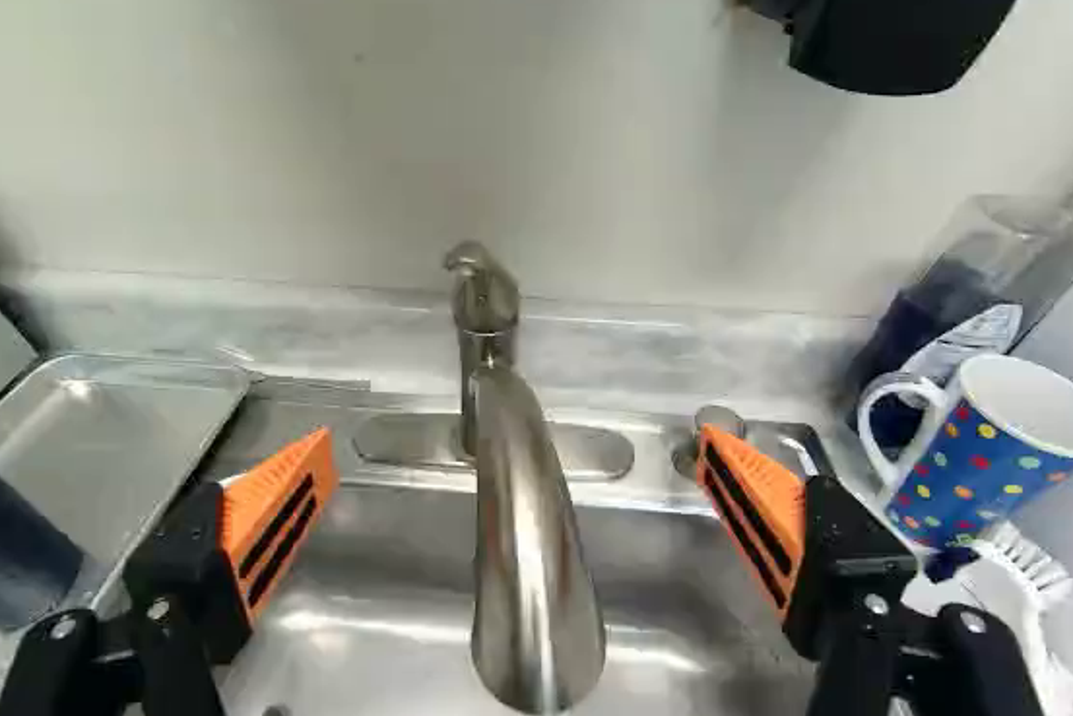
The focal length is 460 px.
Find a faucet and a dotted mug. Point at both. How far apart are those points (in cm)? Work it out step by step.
Faucet: pixel (540, 635), depth ≈ 15.6 cm
Dotted mug: pixel (1009, 429), depth ≈ 27.6 cm
Gap across the image ≈ 30.0 cm
Depth gap = 27.6 - 15.6 = 12.0 cm
Total distance = sqrt(gap across the image^2 + depth gap^2) = sqrt(30.0^2 + 12.0^2) = 32.3 cm
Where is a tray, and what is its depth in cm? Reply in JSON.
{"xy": [96, 435], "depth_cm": 44.5}
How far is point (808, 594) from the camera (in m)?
0.114
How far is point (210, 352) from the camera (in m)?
0.497
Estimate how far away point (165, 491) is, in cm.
38.5
